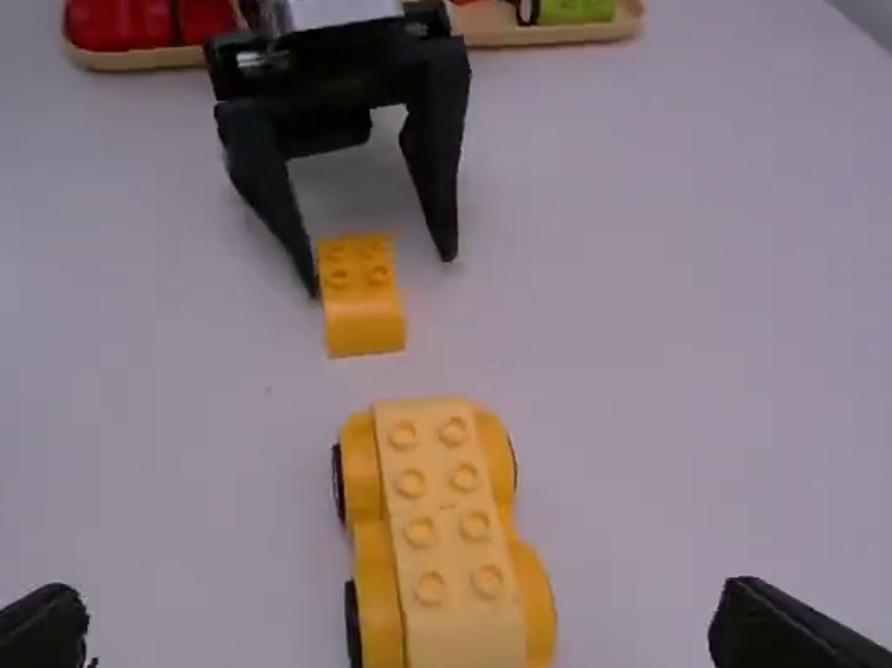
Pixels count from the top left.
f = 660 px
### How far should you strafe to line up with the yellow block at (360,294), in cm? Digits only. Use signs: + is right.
-1.7

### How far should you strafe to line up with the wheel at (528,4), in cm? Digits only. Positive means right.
+8.2

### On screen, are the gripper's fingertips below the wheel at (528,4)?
yes

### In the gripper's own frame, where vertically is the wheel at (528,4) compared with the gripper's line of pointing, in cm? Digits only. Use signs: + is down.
-10.6

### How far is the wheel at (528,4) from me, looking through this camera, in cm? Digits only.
42.5

